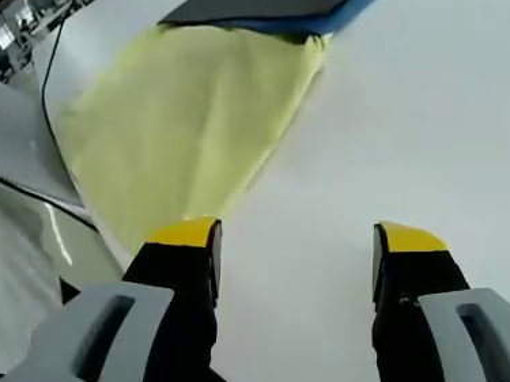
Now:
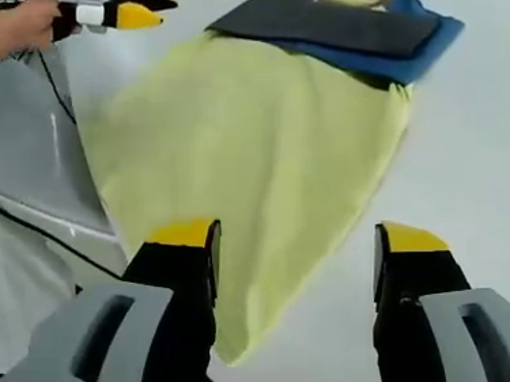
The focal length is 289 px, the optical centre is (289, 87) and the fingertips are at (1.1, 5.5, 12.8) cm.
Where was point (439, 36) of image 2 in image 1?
out of view
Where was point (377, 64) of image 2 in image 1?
[299, 25]
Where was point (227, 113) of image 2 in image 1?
[173, 86]
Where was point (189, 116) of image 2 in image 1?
[142, 94]
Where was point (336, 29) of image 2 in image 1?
[268, 3]
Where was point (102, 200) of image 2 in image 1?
[74, 179]
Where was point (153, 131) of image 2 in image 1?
[114, 115]
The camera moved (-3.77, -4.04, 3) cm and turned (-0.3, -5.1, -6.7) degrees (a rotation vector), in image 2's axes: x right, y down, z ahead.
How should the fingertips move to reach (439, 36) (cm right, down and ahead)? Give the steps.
In image 1: out of view, so can't triangulate
Depth ≈ 27.1 cm
Right of the camera ≈ 15.8 cm
Down from the camera ≈ -5.4 cm
From the fingertips = (right, down, depth) - fingertips = (15.8, -5.4, 27.1) - (1.1, 5.5, 12.8) = (14.7, -10.9, 14.3) cm
If I closed now, would that point be between the fingertips? no
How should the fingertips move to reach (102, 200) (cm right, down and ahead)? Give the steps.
In image 1: (74, 179)
Lens distortion: too large to triangulate
Depth ≈ 20.6 cm
Right of the camera ≈ -16.8 cm
Down from the camera ≈ 10.2 cm
From the fingertips = (right, down, depth) - fingertips = (-16.8, 10.2, 20.6) - (1.1, 5.5, 12.8) = (-17.9, 4.7, 7.8) cm
If I closed now, would that point be between the fingertips? no
